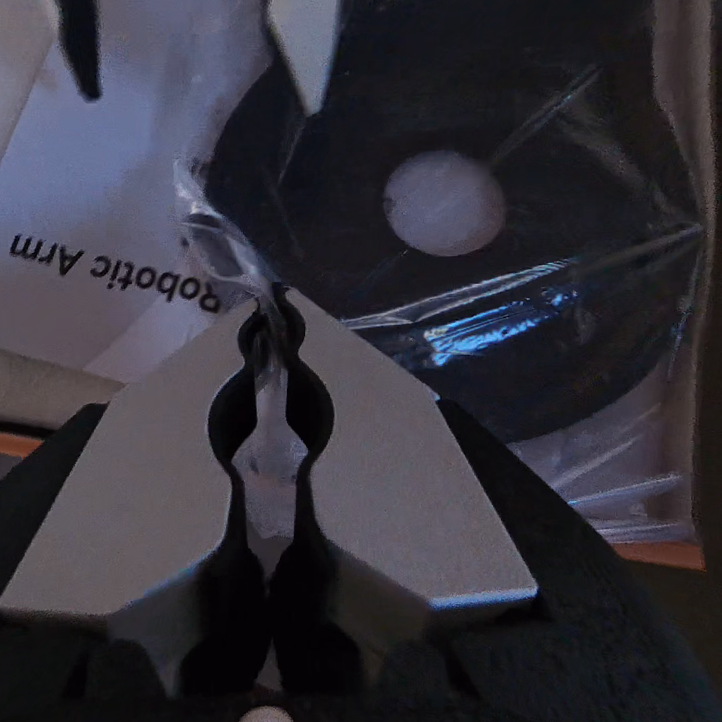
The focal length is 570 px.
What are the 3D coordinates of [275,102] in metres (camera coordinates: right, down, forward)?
(-0.033, -0.094, 0.202)

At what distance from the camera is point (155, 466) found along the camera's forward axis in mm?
79

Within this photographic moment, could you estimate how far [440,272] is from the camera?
0.629ft

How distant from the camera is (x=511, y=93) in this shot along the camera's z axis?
0.208 metres

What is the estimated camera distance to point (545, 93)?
0.683 ft

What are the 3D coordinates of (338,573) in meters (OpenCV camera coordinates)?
(-0.004, 0.026, 0.071)

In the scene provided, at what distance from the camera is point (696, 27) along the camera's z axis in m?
0.214

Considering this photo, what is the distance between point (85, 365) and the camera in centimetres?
17.8

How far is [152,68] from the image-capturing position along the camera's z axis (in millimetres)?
203

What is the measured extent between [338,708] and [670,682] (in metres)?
0.035

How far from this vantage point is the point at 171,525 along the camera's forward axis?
0.235ft

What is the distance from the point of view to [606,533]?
17.5cm

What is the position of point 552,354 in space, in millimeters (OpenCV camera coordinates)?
(57, -2, 188)
